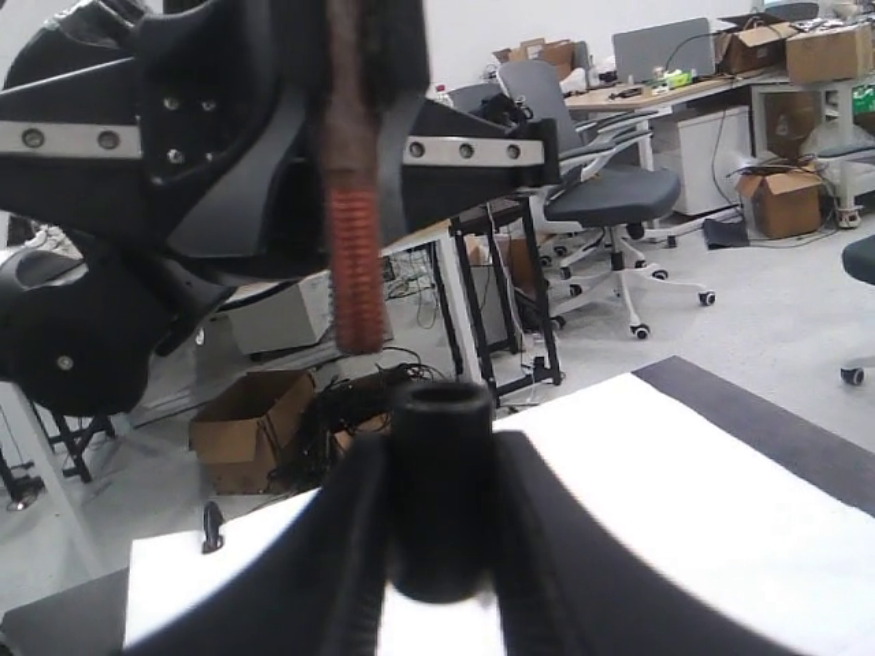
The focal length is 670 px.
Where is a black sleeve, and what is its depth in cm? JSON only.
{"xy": [438, 521], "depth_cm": 10.6}
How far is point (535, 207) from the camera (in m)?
2.652
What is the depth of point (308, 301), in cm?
318.8
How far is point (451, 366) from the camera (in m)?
2.711
